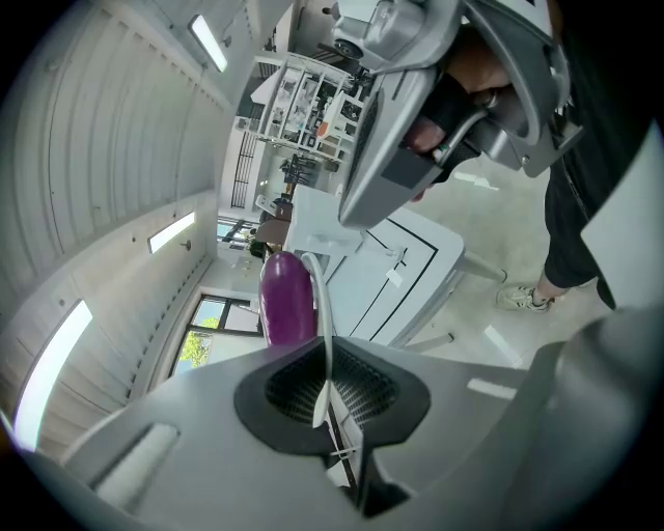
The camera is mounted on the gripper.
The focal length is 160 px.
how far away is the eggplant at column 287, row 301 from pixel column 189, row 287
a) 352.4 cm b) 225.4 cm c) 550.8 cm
a
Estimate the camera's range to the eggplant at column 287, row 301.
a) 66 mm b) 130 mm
b
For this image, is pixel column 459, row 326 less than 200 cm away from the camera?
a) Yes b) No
a
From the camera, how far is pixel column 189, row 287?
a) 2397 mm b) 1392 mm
a
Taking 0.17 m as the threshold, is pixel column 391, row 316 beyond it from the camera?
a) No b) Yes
b
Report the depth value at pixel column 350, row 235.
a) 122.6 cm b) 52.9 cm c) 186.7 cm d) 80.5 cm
b
